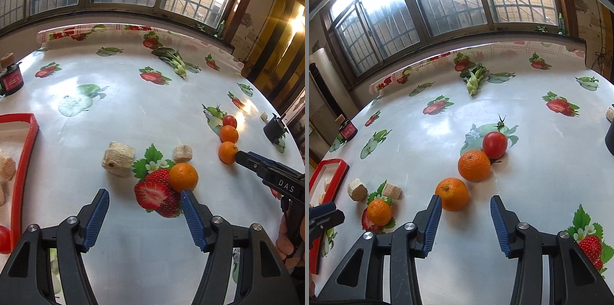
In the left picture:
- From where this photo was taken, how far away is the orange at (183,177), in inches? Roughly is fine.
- 6 inches
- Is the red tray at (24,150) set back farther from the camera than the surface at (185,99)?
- no
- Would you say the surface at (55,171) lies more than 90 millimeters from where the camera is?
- yes
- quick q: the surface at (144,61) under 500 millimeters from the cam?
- yes
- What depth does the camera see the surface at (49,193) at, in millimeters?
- 126 millimeters
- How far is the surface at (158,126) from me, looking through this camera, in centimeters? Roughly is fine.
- 22 centimeters
